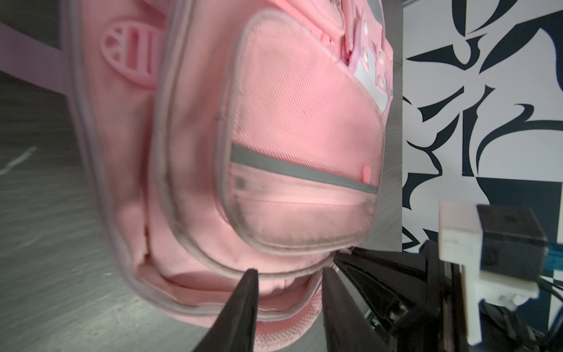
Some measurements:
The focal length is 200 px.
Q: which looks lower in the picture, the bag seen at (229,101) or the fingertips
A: The fingertips
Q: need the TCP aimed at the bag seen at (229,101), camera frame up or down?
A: Up
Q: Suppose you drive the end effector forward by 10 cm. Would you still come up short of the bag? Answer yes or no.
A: No
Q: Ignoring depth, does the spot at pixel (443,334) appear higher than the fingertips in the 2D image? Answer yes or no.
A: No
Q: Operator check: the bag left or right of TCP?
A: Left
